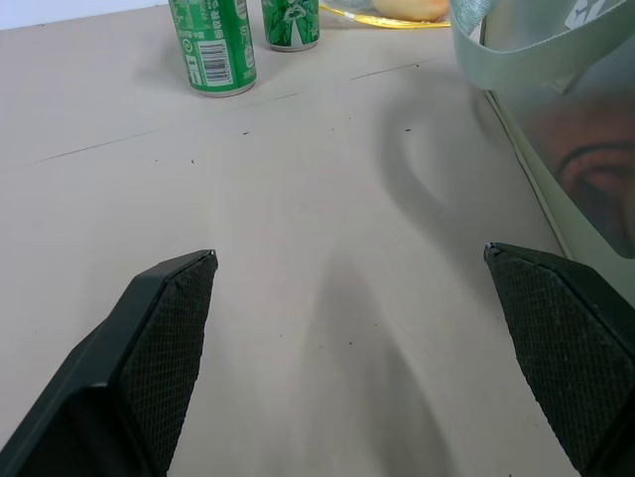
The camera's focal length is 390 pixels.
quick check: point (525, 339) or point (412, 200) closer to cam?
Point (525, 339).

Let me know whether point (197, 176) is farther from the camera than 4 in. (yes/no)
Yes.

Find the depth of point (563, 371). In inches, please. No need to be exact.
3 in.

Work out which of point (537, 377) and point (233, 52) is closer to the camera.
Point (537, 377).

